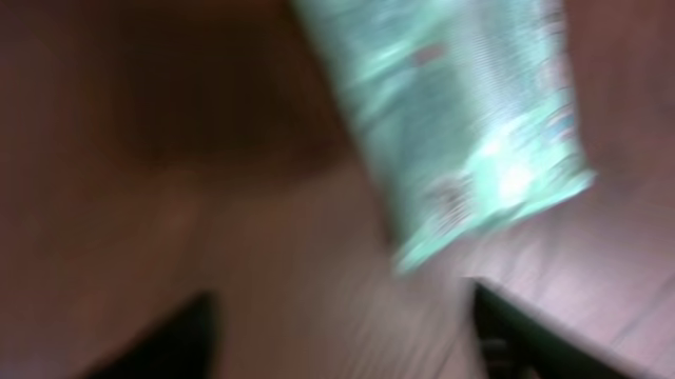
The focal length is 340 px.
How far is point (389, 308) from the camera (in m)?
0.171
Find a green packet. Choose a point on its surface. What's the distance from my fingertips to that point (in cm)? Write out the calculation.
Where the fingertips would meet: pixel (333, 313), depth ≈ 9.5 cm
Green packet: pixel (464, 126), depth ≈ 14.6 cm
Forward = object depth - fingertip depth = 14.6 - 9.5 = 5.1 cm
Right of the fingertips ≈ 5.6 cm
Down from the fingertips ≈ -6.1 cm
Distance = √(forward² + right² + down²) = √(5.1² + 5.6² + (-6.1)²) = 9.7 cm
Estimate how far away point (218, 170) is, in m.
0.160
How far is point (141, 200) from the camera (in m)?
0.164
